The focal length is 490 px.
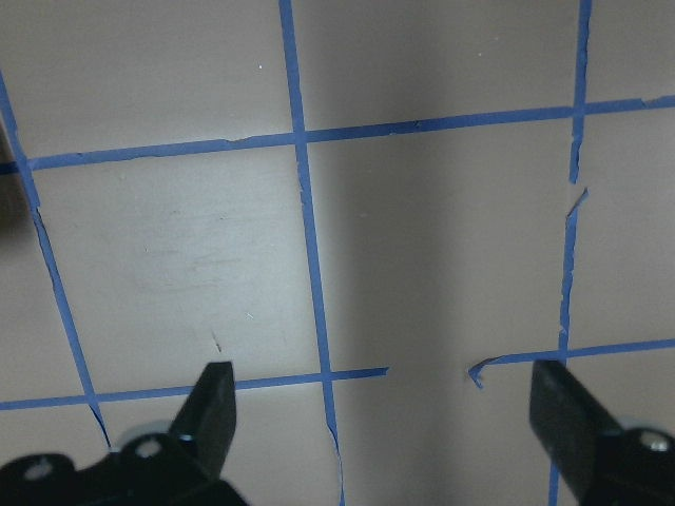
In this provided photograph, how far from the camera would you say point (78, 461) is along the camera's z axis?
515 millimetres

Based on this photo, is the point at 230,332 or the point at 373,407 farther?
the point at 373,407

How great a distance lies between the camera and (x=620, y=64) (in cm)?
40.7

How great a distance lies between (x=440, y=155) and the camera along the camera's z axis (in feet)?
1.40

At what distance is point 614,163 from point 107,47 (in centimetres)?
43.5

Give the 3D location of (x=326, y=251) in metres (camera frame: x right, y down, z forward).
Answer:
(-0.018, 0.000, 0.450)

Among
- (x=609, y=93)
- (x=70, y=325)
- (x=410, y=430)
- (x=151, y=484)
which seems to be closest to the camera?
(x=151, y=484)

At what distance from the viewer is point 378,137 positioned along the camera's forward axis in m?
0.42

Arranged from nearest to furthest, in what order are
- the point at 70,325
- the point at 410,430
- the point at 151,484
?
the point at 151,484 → the point at 70,325 → the point at 410,430

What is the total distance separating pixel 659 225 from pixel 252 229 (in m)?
0.37

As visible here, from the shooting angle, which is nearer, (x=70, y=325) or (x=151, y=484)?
(x=151, y=484)

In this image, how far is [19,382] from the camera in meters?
0.48

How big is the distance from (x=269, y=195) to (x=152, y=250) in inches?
4.65

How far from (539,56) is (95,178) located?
1.264ft

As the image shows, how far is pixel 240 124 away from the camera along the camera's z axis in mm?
411

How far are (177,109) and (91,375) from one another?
10.82 inches

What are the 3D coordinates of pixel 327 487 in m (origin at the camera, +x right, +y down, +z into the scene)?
(-0.021, 0.258, 0.538)

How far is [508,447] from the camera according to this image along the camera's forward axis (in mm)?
528

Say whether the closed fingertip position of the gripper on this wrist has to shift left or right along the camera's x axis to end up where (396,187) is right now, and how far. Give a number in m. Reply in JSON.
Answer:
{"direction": "right", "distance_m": 0.032}

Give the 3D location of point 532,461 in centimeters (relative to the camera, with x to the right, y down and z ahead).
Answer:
(20.2, 22.8, 53.5)

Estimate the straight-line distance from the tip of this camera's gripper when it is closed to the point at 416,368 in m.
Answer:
0.35

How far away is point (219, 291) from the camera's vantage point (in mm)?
459

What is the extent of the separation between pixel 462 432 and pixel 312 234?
0.27m

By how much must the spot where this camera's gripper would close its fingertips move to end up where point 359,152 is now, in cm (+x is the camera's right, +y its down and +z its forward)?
(0.0, -12.3, 26.3)

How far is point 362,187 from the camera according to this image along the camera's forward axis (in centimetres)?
43.2

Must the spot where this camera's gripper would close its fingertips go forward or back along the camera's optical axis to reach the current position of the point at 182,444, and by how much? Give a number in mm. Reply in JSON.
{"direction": "back", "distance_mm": 52}

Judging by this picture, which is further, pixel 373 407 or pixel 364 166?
pixel 373 407
